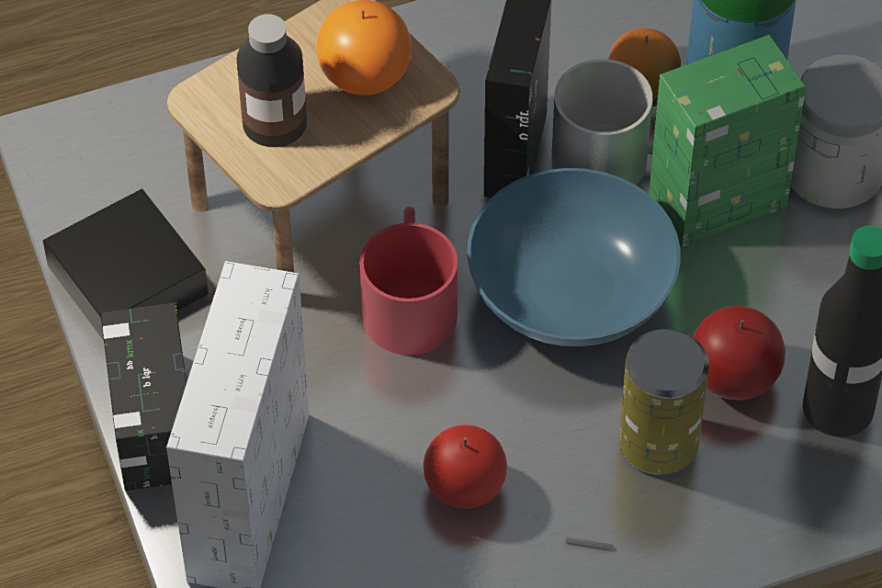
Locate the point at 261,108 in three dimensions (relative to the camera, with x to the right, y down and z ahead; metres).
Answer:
(-0.146, -0.150, 2.318)

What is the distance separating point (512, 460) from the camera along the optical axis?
2356 millimetres

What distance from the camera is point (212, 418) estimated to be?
2141 mm

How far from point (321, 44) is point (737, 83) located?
0.347 m

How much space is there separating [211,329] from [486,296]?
0.292 meters

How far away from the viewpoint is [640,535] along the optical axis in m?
2.314

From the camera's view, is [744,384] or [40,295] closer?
[744,384]

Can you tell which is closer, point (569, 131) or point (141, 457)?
point (141, 457)

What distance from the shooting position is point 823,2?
264.7 cm

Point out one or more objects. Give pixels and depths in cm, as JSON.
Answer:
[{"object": "can", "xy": [663, 401], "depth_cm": 225.4}, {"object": "jar", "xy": [840, 133], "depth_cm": 242.2}]

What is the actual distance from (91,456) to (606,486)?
3.407 ft

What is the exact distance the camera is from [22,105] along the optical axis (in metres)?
3.532

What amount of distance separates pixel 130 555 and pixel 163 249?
0.799 metres

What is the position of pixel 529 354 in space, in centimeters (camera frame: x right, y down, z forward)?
(7.5, 5.1, 241.8)

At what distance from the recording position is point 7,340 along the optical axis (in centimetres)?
332.6

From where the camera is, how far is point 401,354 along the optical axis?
241.7 centimetres

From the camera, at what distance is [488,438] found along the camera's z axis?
7.547ft

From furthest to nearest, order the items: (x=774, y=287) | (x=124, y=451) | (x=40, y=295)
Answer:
(x=40, y=295), (x=774, y=287), (x=124, y=451)
